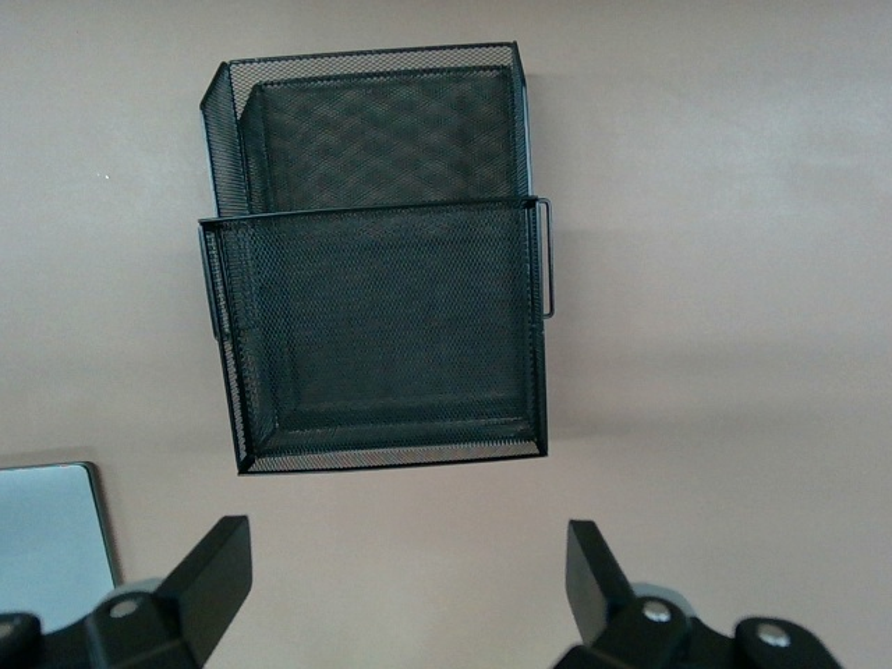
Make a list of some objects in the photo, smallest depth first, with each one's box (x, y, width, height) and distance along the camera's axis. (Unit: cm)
1. black mesh metal basket: [201, 45, 352, 427], 53.3 cm
2. light blue tablet: [0, 463, 117, 170], 60.2 cm

